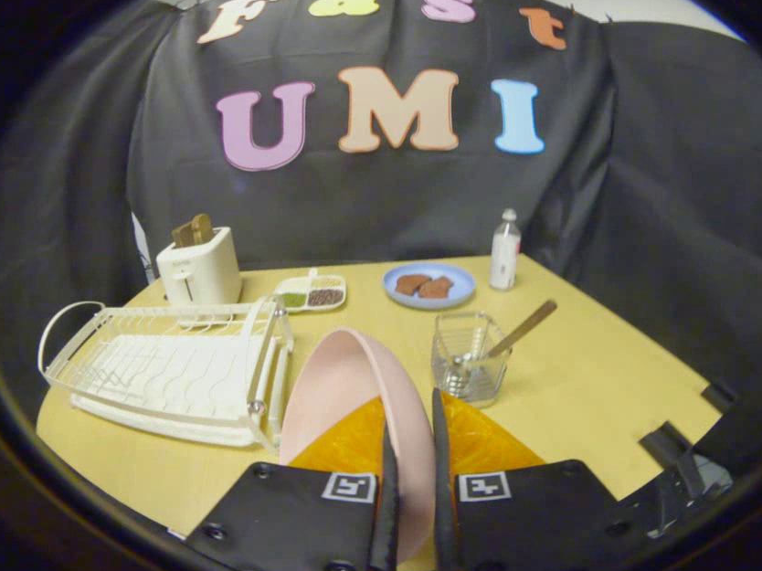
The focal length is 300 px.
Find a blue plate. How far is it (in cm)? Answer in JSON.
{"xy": [432, 269], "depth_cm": 71.5}
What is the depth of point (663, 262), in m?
0.713
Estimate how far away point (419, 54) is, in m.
0.662
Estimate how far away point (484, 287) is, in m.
0.663
